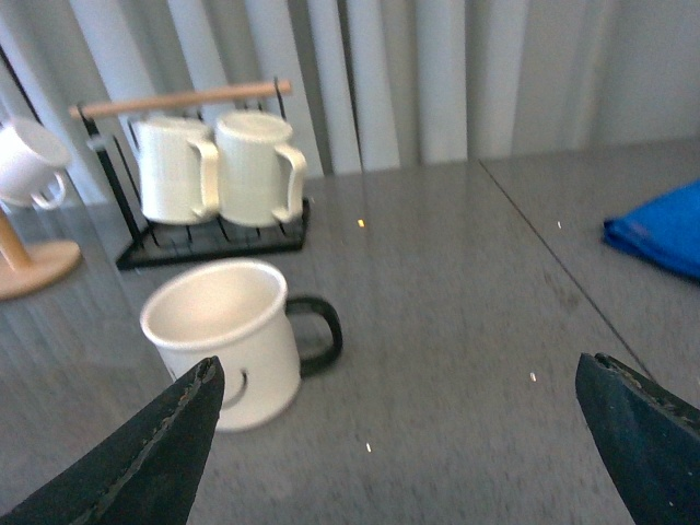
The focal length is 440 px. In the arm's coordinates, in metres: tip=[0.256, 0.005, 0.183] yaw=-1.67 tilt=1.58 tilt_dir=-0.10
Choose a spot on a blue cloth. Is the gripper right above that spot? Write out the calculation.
Blue cloth: pixel (662, 232)
Where the gripper would land: below the image
Gap right in the image ≈ 0.276 m
Gap up in the image ≈ 0.306 m
Image right, in the arm's axes = (cos(yaw), sin(yaw)) = (cos(-1.67), sin(-1.67)) = (-0.099, -0.995)
Image up, in the arm's axes = (-sin(yaw), cos(yaw)) = (0.995, -0.099)
Move = gap right × image right + gap up × image up = 0.276 × (-0.099, -0.995) + 0.306 × (0.995, -0.099) = (0.277, -0.305) m
New position = tip + move = (0.256, 0.005) + (0.277, -0.305) = (0.533, -0.300) m
Distance to move = √(0.277² + (-0.305)²) = 0.412 m
Lined up (within 0.02 m)? 0.412 ≥ 0.02, so no
